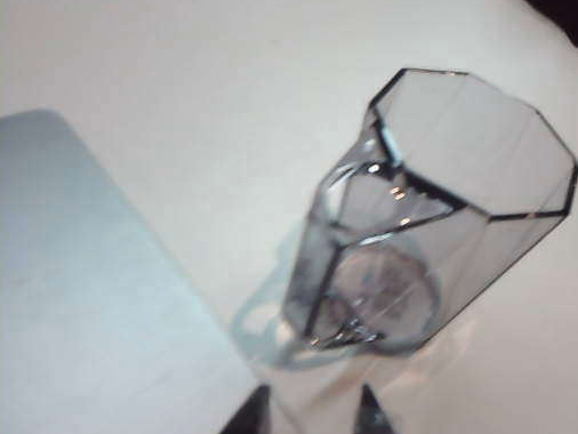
### You're trying to reach the cup at column 448, row 208. Move left or right? Reply in plain English.
Relative to the gripper, the cup at column 448, row 208 is on the right.

### Can you tell how far the cup at column 448, row 208 is from the camera? Reply in plain English.
From the viewpoint of this photo, the cup at column 448, row 208 is 15.9 centimetres away.

